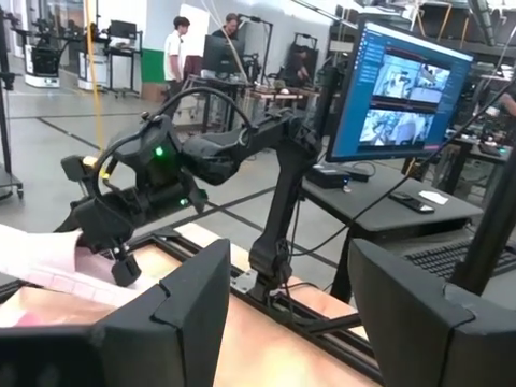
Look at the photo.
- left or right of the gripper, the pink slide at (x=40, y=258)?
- left
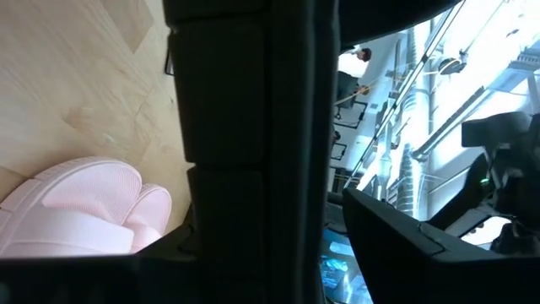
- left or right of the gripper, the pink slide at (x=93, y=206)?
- left
